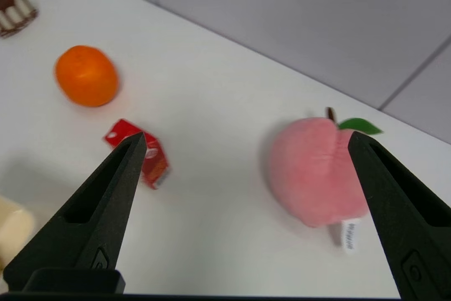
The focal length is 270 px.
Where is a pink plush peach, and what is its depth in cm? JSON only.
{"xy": [314, 183], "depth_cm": 27.0}
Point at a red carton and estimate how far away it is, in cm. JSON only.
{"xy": [155, 169], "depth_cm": 30.3}
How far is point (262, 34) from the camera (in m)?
0.399
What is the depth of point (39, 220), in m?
0.315
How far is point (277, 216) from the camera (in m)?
0.329
